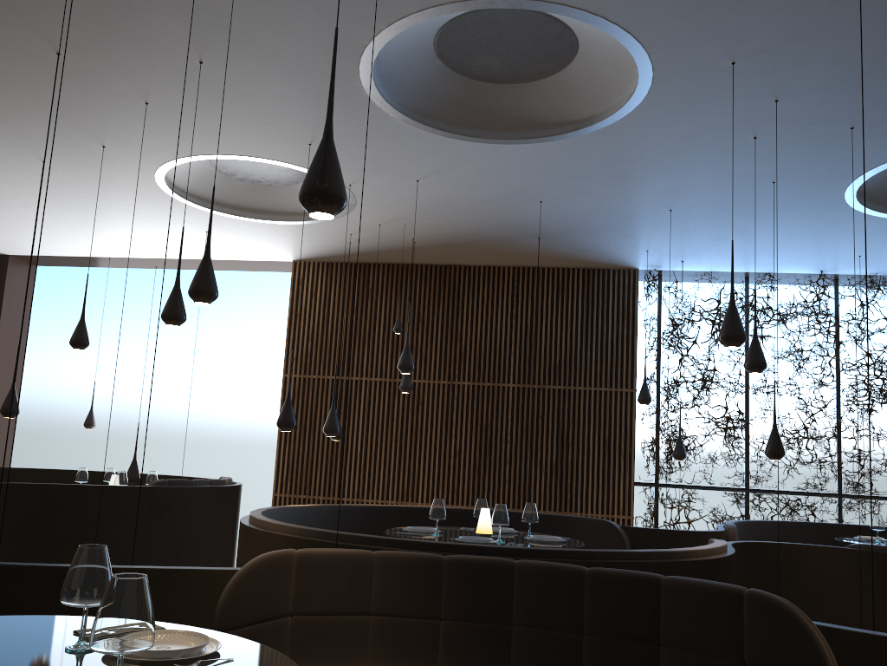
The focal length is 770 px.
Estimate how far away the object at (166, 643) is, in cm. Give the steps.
Opposite edges: (125, 657), (219, 643)
True size ≈ 28.3 cm
Size in pixels = √((219 - 125)² + (657 - 643)²) = 95 px
Distance = focal length × true size / size in pixels = 770 × 28.3 / 95 = 229.4 cm
